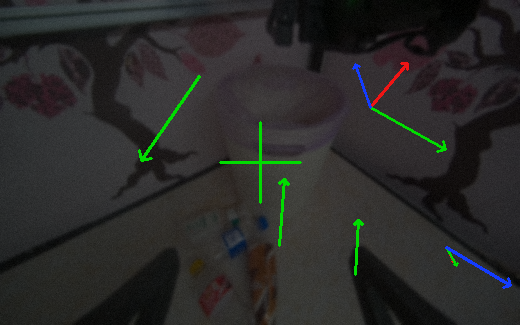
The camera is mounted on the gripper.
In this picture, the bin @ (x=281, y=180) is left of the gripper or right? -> right
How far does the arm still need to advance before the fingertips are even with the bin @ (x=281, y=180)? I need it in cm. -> 23.5 cm
